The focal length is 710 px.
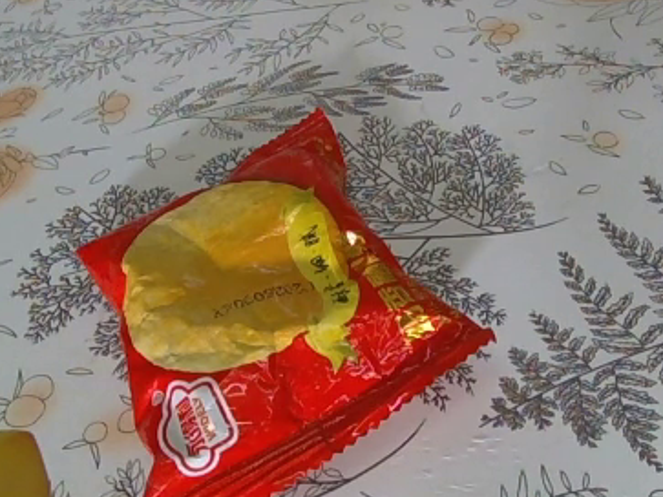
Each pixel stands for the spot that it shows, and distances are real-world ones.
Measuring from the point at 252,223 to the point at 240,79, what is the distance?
9.4 centimetres

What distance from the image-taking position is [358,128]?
0.783ft

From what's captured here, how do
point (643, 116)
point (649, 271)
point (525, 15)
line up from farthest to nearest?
1. point (525, 15)
2. point (643, 116)
3. point (649, 271)

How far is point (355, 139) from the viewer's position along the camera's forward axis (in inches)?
9.28

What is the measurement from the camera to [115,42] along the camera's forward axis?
0.297m

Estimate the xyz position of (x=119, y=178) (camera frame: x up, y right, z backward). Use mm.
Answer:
(24, -71, -245)

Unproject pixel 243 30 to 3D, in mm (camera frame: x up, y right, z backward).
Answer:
(88, -35, -285)

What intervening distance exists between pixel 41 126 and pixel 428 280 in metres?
0.163

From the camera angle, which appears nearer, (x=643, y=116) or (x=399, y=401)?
(x=399, y=401)

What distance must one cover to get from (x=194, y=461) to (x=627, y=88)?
0.175 meters

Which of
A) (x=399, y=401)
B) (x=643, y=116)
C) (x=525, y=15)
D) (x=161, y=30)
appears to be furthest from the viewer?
(x=161, y=30)

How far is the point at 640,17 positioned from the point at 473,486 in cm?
18.2

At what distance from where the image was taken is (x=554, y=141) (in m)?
0.219

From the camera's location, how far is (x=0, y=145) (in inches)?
10.57

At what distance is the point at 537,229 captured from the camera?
0.200 metres

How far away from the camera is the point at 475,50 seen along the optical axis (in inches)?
9.95

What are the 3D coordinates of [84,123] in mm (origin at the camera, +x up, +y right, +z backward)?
(47, -91, -267)

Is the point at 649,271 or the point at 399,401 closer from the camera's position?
the point at 399,401

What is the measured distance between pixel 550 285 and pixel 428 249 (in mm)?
36

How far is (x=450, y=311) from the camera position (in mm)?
170

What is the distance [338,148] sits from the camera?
21.9 cm

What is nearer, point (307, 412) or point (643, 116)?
point (307, 412)
